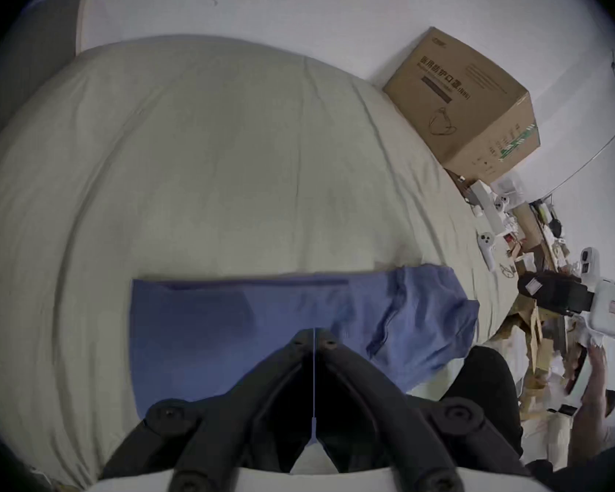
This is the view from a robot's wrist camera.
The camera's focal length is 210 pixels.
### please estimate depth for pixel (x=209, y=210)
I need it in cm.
20.3 centimetres

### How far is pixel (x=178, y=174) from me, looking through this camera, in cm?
20.4 centimetres

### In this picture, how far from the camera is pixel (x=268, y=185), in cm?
24.9 centimetres

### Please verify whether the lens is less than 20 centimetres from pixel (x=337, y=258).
no

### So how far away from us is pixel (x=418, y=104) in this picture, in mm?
710 millimetres

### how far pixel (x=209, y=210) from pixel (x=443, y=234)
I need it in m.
0.446 metres

